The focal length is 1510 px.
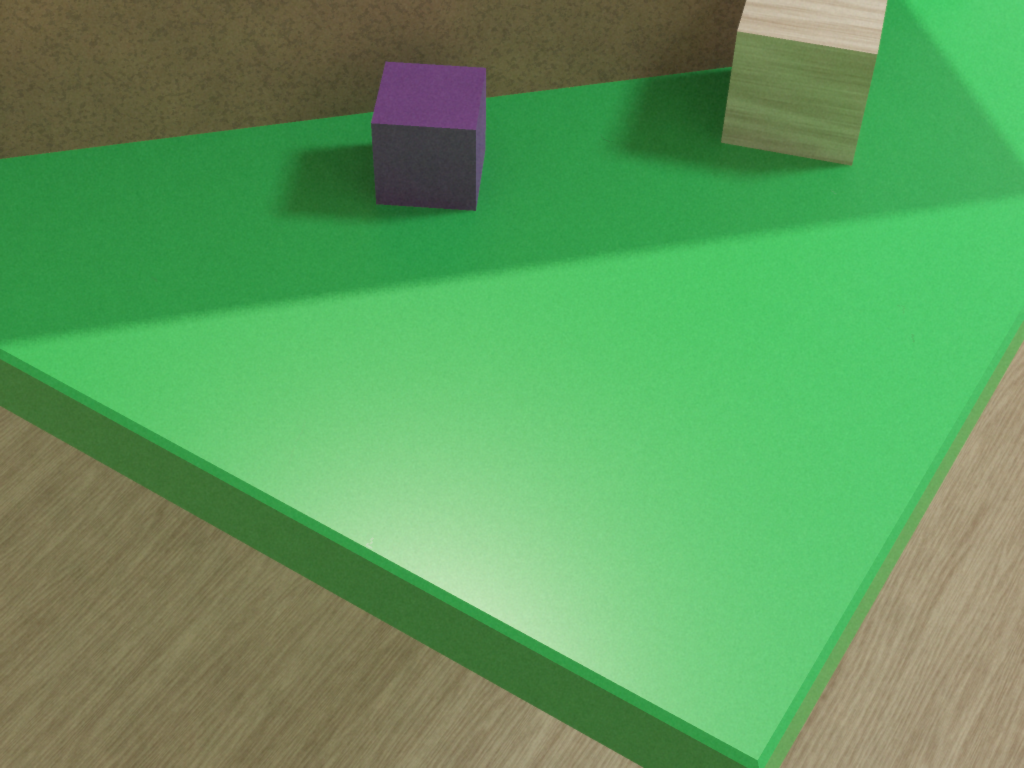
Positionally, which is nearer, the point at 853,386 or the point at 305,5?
the point at 853,386

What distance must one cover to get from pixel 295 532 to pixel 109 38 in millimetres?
183

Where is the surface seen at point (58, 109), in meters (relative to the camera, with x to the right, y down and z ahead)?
(-0.151, -0.092, 0.504)

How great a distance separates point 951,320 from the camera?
46.7cm

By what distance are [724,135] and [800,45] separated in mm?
45

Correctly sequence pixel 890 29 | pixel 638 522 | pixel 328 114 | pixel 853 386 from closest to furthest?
pixel 638 522 < pixel 853 386 < pixel 328 114 < pixel 890 29

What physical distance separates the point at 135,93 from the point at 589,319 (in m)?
0.174

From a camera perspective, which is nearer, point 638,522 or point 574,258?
point 638,522

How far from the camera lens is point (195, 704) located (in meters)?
1.141

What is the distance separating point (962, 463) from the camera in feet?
4.316

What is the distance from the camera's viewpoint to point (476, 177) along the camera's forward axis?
490 mm

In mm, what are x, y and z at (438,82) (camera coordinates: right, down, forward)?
(-24, -98, 491)

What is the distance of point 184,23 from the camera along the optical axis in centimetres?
49.2

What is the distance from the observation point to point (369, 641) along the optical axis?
1182mm

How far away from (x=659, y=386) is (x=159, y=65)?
200 millimetres

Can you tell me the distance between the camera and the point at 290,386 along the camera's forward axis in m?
0.444

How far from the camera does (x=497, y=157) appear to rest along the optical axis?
51.8 cm
